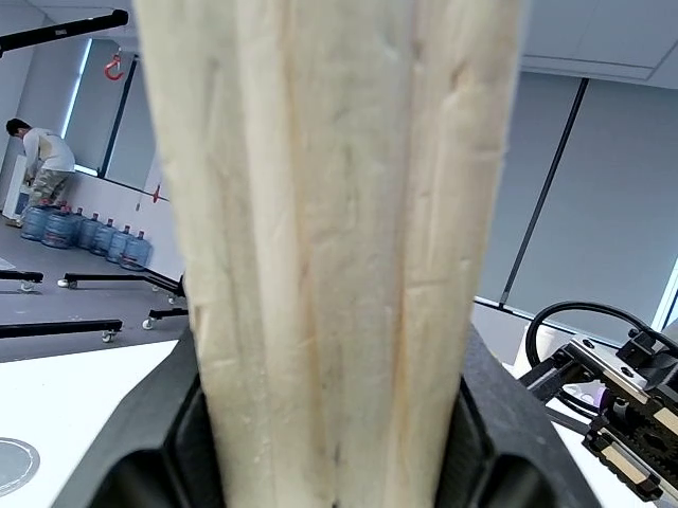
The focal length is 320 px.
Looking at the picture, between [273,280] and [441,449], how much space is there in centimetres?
4.5

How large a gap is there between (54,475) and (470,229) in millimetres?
301

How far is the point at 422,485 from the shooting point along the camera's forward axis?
6.3cm

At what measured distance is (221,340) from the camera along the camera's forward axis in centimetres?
5.6

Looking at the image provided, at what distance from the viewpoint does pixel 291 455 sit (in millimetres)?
61

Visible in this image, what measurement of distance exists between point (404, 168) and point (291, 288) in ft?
0.09

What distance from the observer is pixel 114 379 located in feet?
1.13

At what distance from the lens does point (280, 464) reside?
0.06 metres

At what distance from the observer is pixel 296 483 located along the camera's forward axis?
6.3 centimetres

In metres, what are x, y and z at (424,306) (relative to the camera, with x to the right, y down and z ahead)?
(0.014, 0.005, 0.054)

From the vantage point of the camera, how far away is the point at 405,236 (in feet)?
0.17

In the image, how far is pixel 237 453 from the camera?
0.06 meters

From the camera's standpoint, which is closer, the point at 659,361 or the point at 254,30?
the point at 254,30

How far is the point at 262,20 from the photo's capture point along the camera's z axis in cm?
4.6

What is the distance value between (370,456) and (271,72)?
0.223 feet

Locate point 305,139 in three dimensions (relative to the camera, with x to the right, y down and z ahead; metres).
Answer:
(-0.005, -0.021, 0.049)

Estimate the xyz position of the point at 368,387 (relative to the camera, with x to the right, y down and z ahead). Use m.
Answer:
(0.005, 0.020, 0.058)

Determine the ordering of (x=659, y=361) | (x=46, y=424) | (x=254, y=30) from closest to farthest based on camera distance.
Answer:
(x=254, y=30) → (x=659, y=361) → (x=46, y=424)

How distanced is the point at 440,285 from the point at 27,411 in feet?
1.17

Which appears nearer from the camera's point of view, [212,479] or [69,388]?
[212,479]

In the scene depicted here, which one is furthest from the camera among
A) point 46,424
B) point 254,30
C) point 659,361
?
point 46,424

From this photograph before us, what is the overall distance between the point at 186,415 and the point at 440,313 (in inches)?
1.84

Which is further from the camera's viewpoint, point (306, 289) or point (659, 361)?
point (659, 361)
